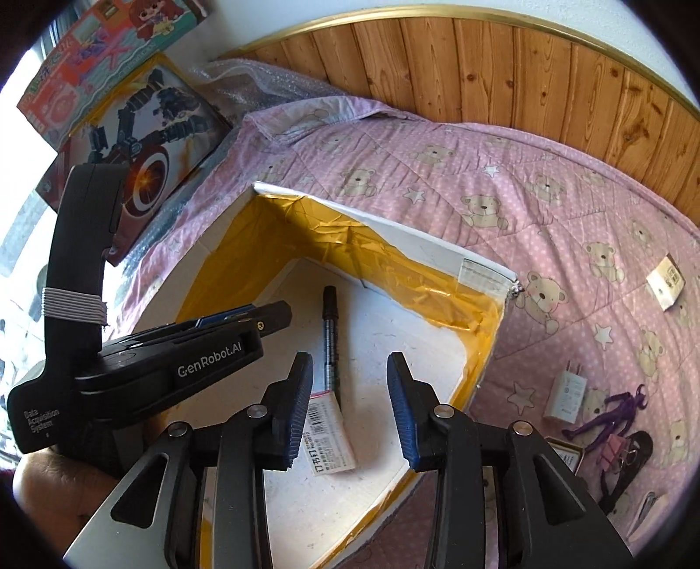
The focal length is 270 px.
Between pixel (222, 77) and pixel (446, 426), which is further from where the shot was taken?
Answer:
Pixel (222, 77).
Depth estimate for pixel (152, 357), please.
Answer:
2.7 inches.
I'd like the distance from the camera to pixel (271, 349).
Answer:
10.7 inches.
